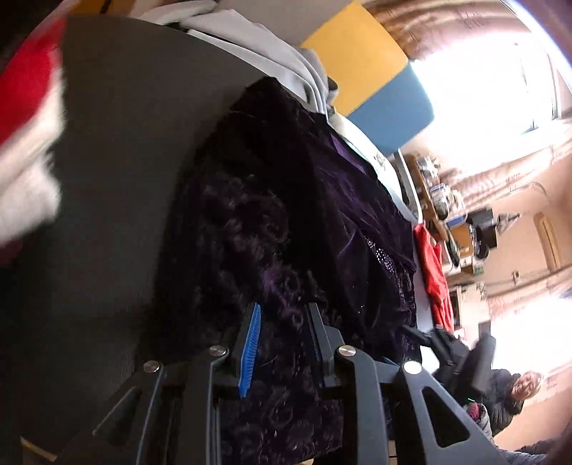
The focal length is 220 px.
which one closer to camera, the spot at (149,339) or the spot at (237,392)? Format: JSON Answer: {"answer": "spot at (237,392)"}
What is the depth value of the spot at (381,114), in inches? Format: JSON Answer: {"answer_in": 33.6}
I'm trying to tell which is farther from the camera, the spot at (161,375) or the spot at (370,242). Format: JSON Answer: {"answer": "spot at (370,242)"}
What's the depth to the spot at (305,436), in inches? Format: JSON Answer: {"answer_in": 6.6}
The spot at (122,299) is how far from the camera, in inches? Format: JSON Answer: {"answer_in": 5.0}
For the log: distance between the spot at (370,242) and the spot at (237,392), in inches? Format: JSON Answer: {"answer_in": 12.7}
